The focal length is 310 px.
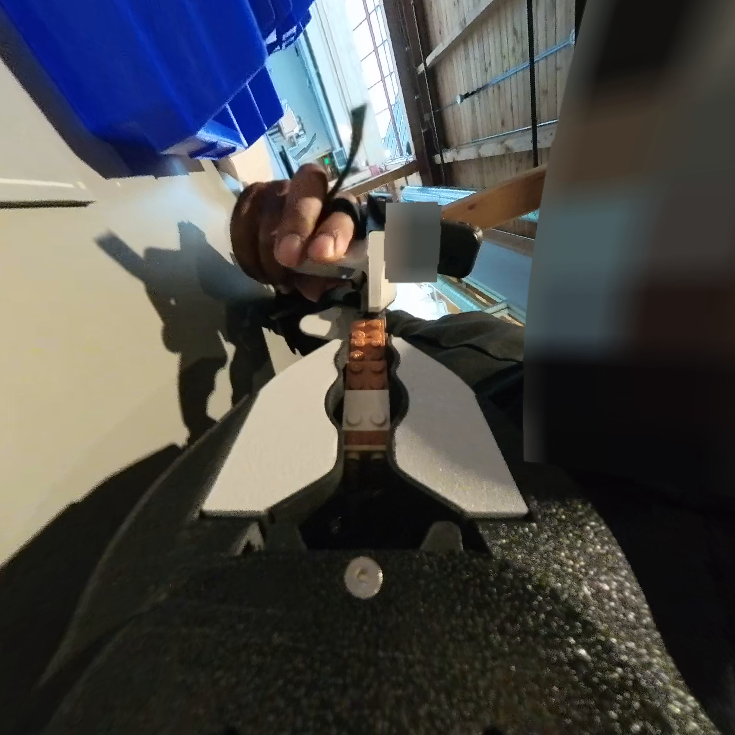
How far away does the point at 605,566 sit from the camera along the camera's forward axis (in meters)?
0.05

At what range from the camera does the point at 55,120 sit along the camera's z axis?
144mm

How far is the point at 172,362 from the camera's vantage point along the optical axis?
0.16 metres

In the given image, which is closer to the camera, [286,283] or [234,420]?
[234,420]

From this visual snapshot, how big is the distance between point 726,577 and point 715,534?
21mm

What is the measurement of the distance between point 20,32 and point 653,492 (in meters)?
0.41

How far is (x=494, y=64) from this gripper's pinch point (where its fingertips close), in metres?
4.97

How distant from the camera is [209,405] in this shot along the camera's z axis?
17.6cm

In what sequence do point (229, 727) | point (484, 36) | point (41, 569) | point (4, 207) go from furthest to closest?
point (484, 36), point (4, 207), point (41, 569), point (229, 727)

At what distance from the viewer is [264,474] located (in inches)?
2.74

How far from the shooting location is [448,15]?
379.3 cm

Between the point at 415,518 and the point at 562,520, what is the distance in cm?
3.0

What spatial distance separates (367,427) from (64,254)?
136mm

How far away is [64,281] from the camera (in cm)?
11.6

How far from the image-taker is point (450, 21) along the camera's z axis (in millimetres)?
3789

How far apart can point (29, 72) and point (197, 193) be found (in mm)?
148

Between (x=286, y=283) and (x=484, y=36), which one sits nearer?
(x=286, y=283)

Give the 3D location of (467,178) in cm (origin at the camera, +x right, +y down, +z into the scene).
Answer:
(150.7, -285.0, 464.3)

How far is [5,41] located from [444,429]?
0.789 ft

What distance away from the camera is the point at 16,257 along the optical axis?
0.10 meters

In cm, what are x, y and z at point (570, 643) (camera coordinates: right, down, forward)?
(2.8, 3.8, 4.3)

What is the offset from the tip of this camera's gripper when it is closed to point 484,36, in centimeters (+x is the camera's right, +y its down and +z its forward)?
(130.6, -368.3, 329.9)

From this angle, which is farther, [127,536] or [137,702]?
[127,536]

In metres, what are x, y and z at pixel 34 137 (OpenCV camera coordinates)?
(-0.134, -0.093, 0.124)

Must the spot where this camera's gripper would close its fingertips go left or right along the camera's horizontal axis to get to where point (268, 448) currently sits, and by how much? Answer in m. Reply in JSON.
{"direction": "left", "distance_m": 0.024}

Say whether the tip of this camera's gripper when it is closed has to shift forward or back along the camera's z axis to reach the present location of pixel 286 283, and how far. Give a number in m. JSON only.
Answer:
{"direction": "forward", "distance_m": 0.100}

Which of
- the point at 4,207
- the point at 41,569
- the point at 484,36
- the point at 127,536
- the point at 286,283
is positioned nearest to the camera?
the point at 127,536
